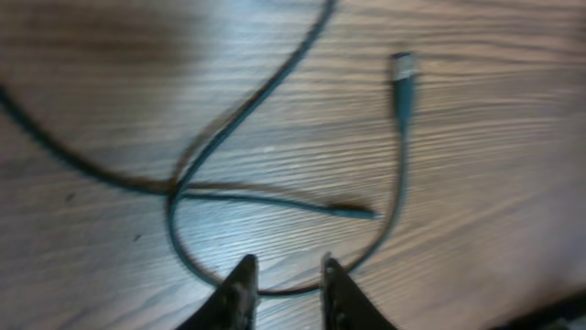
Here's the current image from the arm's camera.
Camera-to-spot at (101, 277) range in cm? Reply in plain English.
Answer: 16.0 cm from the camera.
Camera-to-spot at (38, 276) range in cm? Reply in plain English.
Answer: 14.8 cm from the camera.
Camera-to-spot at (282, 53) range in cm? Reply in plain English.
Answer: 14.5 cm from the camera.
Camera-to-spot at (494, 185) range in cm? Reply in plain English.
Answer: 24.7 cm from the camera.
Camera-to-spot at (248, 262) range in cm? Reply in plain English.
Answer: 8.5 cm from the camera.
Camera-to-spot at (343, 289) range in cm? Reply in plain English.
Answer: 7.0 cm from the camera.
